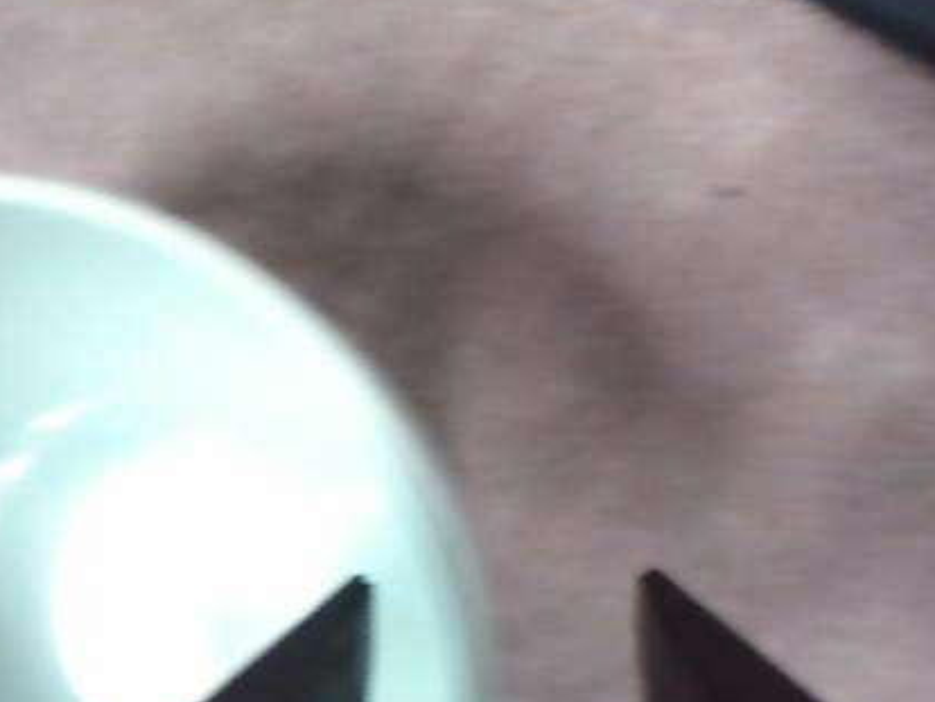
In order to align with the teal bowl at (80, 459), should the arm translate left or right?
A. left B. right
Answer: A.
How far forward must the end effector still travel before its fingertips draw level with the teal bowl at (80, 459)?
A. 36 mm B. 5 mm C. 19 mm D. 10 mm
Answer: A.
